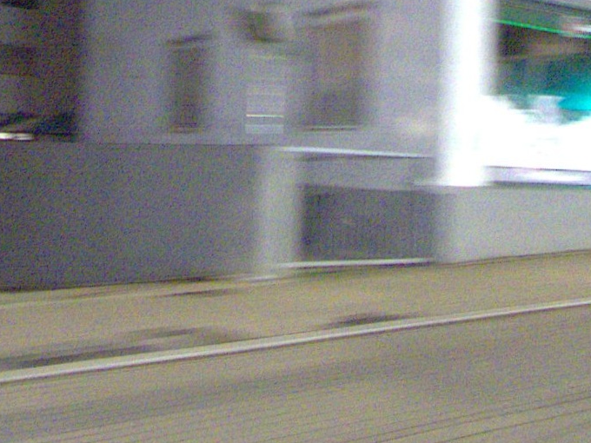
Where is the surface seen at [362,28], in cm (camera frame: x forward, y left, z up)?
(1202, -93, 261)

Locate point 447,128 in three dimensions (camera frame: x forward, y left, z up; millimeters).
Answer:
(10857, -1854, 1122)

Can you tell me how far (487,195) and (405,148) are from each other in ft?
3.93

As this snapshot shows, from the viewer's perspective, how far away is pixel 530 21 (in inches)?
513

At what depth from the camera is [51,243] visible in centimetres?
1414

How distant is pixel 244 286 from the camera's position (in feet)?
28.3

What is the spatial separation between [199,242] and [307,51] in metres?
4.12

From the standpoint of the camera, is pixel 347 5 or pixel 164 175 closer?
pixel 164 175

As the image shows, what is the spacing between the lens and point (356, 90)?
1223 centimetres

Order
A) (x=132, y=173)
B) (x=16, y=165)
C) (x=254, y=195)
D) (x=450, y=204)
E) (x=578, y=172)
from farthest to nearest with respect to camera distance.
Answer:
(x=16, y=165)
(x=578, y=172)
(x=132, y=173)
(x=450, y=204)
(x=254, y=195)

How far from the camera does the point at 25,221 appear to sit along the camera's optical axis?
15.2m

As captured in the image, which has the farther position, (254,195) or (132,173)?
(132,173)

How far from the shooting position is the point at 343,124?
40.3ft

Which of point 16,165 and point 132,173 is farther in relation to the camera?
point 16,165

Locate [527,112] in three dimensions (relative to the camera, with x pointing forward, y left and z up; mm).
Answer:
(12063, -3119, 1454)

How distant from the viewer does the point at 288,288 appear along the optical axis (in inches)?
338

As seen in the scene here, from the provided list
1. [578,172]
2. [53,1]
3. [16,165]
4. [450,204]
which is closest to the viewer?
[450,204]

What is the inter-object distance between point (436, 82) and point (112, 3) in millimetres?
10026

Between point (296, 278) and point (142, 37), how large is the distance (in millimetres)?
9658

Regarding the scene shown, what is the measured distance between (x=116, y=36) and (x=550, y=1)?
9.73m

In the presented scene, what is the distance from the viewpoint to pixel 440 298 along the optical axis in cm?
834

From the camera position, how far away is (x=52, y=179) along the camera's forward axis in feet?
46.6

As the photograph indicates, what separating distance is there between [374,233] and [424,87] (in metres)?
2.03
